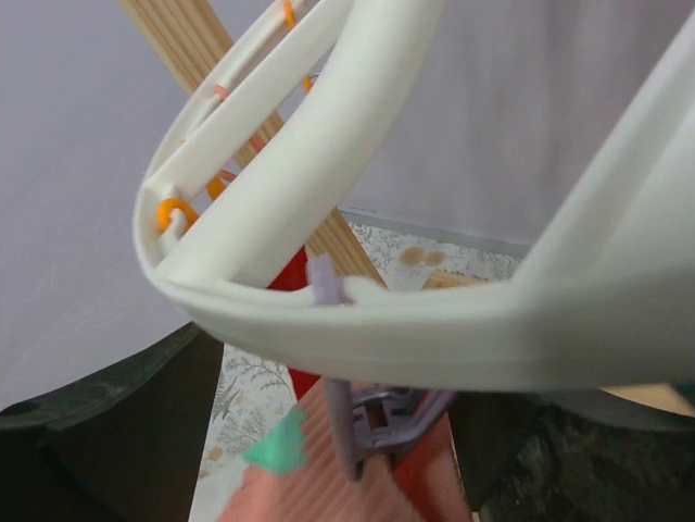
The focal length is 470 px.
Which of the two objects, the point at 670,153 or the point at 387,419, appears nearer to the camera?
the point at 670,153

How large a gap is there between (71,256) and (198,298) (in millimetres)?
648

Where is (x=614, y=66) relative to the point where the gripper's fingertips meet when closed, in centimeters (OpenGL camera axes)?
(23.2, 18.5, -25.6)

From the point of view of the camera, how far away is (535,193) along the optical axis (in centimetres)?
56.9

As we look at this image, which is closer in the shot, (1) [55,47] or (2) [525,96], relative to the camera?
(2) [525,96]

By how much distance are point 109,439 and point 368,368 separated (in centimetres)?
4.6

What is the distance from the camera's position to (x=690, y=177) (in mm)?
79

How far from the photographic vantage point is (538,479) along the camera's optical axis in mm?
78

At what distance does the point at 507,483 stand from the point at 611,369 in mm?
33

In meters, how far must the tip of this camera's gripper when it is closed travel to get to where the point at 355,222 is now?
0.70

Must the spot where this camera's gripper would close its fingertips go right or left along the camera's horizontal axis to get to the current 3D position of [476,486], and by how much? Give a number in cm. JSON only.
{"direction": "right", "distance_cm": 3.7}

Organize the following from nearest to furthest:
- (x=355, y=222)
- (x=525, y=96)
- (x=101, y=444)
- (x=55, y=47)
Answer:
(x=101, y=444) < (x=525, y=96) < (x=55, y=47) < (x=355, y=222)

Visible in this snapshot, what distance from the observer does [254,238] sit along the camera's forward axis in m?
0.12

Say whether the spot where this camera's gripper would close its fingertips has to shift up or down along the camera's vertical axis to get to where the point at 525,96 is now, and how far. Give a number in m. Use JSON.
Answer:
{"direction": "up", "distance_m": 0.184}

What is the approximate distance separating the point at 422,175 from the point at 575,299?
0.60 meters

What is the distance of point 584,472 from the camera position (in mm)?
64

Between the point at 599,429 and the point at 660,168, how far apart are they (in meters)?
0.05

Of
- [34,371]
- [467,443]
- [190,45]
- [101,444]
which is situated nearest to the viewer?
[101,444]

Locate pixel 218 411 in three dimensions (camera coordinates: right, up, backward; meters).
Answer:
(-0.193, -0.225, -0.693)

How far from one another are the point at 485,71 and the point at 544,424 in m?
0.47

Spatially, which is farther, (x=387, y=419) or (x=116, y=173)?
(x=116, y=173)

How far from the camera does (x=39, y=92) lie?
0.58 m

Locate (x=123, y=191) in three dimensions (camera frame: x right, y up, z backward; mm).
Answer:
(-332, 102, -682)

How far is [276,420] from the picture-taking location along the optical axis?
0.64m

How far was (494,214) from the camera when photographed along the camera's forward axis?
0.64m

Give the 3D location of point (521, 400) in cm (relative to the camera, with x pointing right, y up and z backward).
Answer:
(3.1, -2.5, -8.5)

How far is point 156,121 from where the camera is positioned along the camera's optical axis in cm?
69.5
